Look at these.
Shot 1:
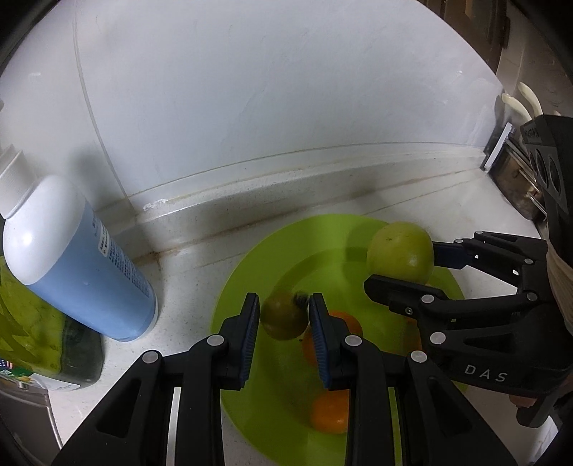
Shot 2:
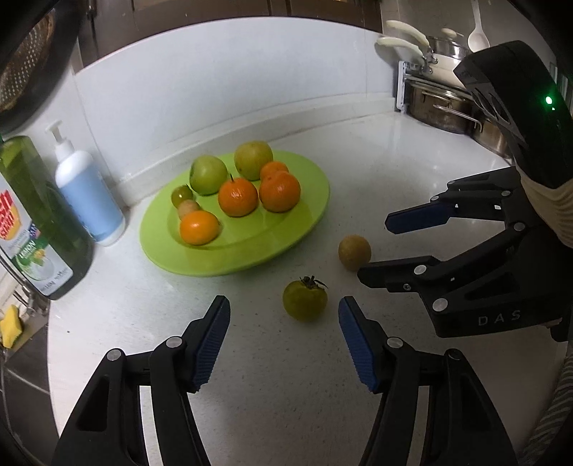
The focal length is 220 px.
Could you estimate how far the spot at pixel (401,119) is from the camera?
45.9 cm.
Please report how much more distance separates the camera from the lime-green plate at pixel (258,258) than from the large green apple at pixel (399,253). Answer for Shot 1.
5.0 cm.
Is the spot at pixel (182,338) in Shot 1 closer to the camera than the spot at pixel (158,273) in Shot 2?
Yes.
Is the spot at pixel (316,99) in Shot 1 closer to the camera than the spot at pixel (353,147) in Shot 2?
Yes.
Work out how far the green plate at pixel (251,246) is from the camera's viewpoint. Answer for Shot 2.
18.7 cm.
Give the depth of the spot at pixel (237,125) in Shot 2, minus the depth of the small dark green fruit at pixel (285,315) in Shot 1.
23.2 cm.
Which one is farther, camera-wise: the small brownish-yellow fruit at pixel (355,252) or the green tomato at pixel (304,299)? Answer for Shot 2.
The small brownish-yellow fruit.
